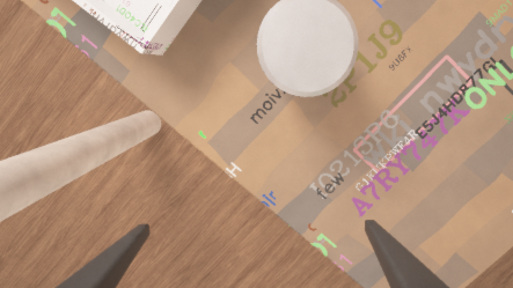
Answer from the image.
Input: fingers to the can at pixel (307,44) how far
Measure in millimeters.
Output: About 146 millimetres.
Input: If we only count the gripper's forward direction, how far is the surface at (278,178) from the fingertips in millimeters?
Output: About 224 millimetres.
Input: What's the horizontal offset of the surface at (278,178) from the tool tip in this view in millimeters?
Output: Right 10 millimetres.
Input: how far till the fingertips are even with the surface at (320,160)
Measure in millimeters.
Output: About 225 millimetres.
